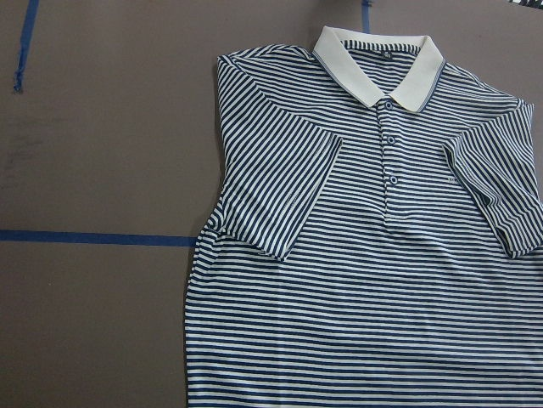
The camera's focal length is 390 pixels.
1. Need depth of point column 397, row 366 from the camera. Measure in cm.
Approximately 39.9 cm.
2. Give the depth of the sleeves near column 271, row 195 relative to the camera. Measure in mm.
Approximately 421 mm.
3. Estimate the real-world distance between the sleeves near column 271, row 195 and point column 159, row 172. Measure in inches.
Approximately 4.7 in.
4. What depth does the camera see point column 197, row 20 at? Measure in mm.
Approximately 471 mm.
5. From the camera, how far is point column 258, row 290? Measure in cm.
Approximately 39.0 cm.
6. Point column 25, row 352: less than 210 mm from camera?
No.
